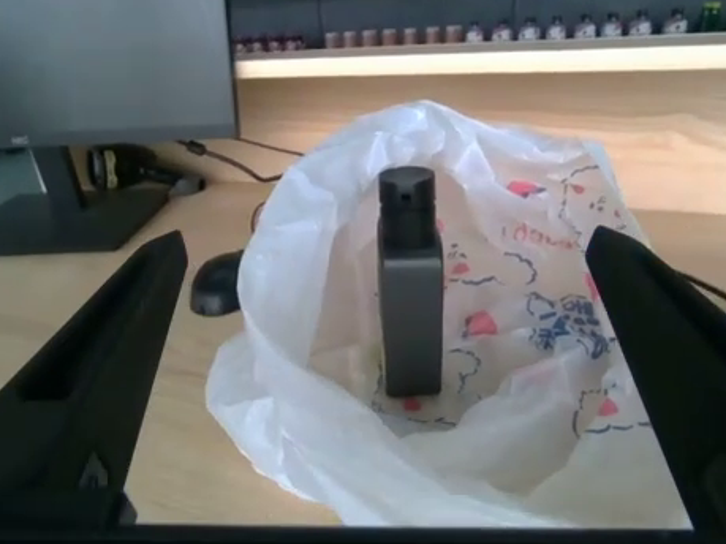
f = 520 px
1. Let me check the distance from pixel (268, 119) to the dark bottle at (412, 299).
(A) 967 mm
(B) 464 mm
(C) 222 mm
B
2. Let me check the distance from pixel (652, 279) to pixel (75, 465).
(A) 57 mm
(B) 106 mm
B
3. Let me check the distance from pixel (630, 460) to pixel (679, 174).
(A) 222 mm
(B) 420 mm
B
4. Let me check the distance from pixel (680, 332) to pixel (97, 135).
(A) 630 mm
(B) 307 mm
A
5. Checking: how far is pixel (75, 465) from my camera right now?
(A) 48 mm
(B) 70 mm
B
6. Along the viewing direction, how far away is the dark bottle at (412, 299)?
(A) 288 mm
(B) 151 mm
A
